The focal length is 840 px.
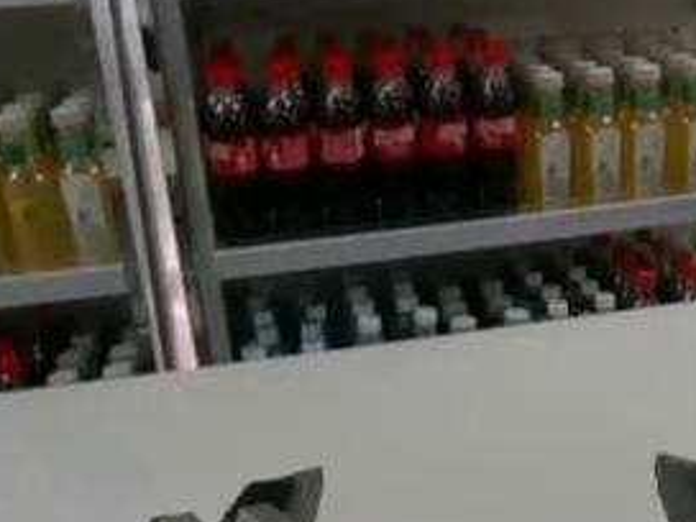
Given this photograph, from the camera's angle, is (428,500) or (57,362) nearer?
(428,500)

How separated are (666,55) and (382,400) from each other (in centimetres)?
89.4

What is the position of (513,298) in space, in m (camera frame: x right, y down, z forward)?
(0.262, 0.059, 1.298)

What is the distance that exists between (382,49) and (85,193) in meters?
0.426

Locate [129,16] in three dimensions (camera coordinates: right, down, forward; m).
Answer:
(-0.233, -0.265, 0.966)

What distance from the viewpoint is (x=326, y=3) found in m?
1.405

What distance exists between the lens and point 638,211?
1.164 m

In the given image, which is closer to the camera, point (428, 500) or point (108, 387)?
point (428, 500)

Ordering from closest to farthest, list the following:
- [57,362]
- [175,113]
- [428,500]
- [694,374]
[428,500]
[694,374]
[175,113]
[57,362]

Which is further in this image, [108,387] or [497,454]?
[108,387]

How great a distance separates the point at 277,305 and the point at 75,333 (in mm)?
306

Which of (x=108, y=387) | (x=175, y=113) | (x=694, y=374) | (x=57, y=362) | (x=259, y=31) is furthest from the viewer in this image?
(x=259, y=31)

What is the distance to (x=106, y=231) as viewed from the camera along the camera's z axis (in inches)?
44.82

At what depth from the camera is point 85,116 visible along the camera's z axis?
44.12 inches

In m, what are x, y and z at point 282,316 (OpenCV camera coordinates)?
(-0.095, 0.086, 1.328)

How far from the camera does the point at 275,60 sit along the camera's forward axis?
113.0cm

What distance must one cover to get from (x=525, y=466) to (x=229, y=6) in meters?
1.097

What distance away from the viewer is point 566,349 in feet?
1.971

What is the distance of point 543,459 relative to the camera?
46.7 cm

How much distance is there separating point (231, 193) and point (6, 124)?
0.922ft

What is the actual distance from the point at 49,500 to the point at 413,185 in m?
0.765

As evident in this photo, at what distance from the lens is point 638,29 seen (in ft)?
4.876

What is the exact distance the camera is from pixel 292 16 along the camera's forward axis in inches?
55.45
